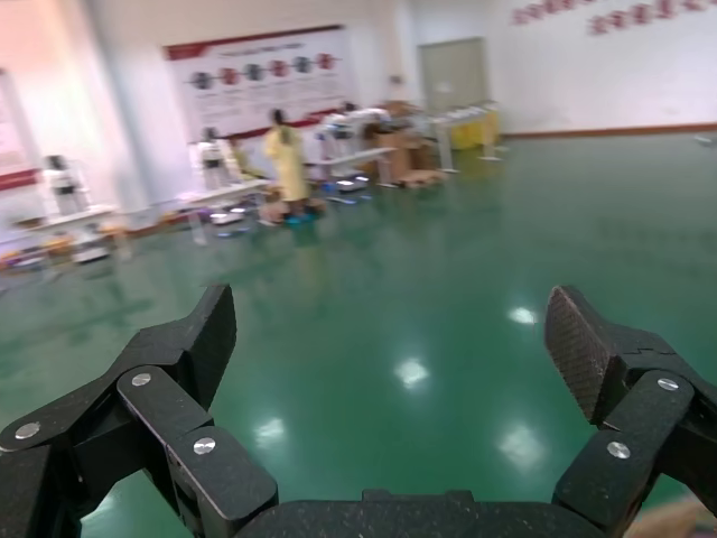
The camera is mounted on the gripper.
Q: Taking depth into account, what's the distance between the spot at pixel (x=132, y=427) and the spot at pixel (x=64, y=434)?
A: Around 0.013 m, point to point.
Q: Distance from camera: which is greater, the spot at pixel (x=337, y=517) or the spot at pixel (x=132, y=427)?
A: The spot at pixel (x=132, y=427), it's more distant.
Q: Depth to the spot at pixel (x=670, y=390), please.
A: Close to 0.100 m.
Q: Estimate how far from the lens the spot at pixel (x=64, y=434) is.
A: Maybe 0.094 m.
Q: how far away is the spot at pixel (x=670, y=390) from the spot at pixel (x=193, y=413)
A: approx 0.098 m
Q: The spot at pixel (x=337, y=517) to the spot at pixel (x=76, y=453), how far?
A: It's about 0.059 m.
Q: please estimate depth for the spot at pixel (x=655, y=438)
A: Around 0.087 m.
